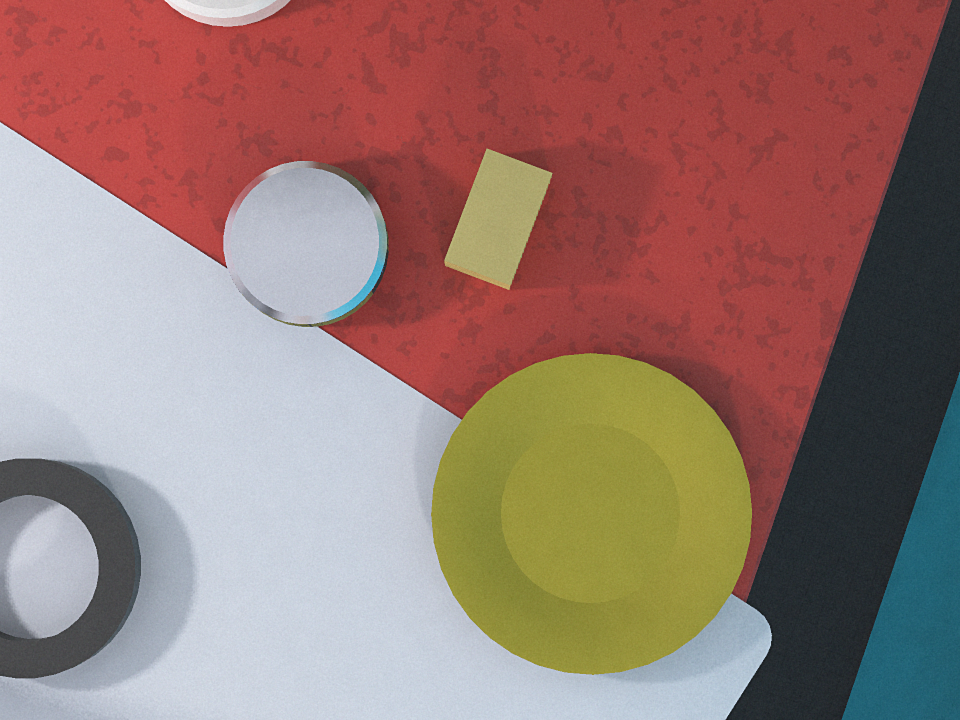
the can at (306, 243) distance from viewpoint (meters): 1.39
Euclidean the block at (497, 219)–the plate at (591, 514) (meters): 0.16
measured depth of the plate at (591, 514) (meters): 1.42
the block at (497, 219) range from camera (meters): 1.39
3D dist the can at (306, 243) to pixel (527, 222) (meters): 0.11
